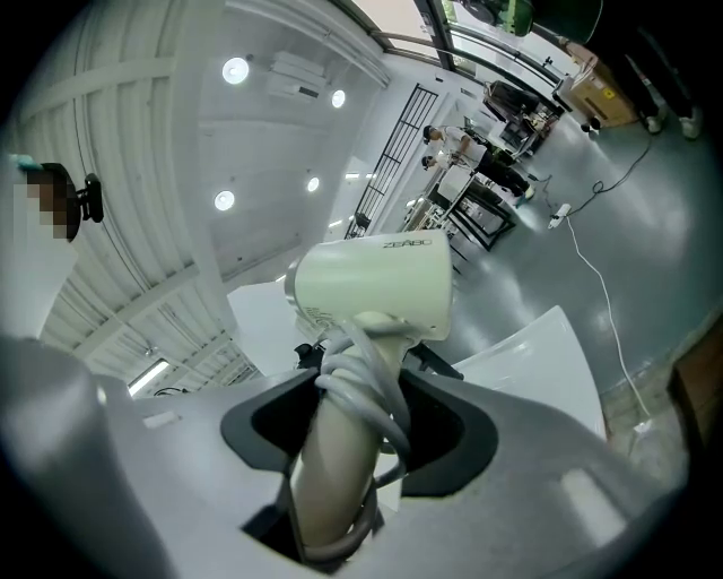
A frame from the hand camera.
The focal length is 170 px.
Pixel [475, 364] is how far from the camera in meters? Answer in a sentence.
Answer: I'd say 0.4 meters.
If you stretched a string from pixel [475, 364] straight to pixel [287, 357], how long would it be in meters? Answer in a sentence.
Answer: That's roughly 3.4 meters.
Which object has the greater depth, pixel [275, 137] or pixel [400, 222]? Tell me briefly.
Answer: Pixel [400, 222], I'd say.
